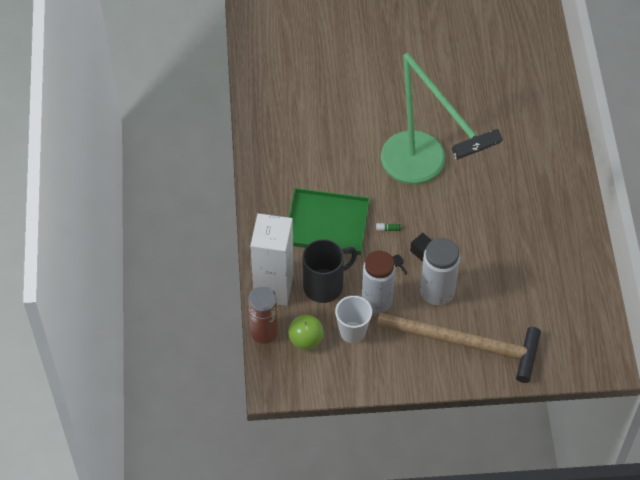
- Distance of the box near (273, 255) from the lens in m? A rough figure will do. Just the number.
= 2.9
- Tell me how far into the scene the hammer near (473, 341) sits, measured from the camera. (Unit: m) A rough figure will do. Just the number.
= 3.0
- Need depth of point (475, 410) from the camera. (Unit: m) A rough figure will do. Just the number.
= 3.9
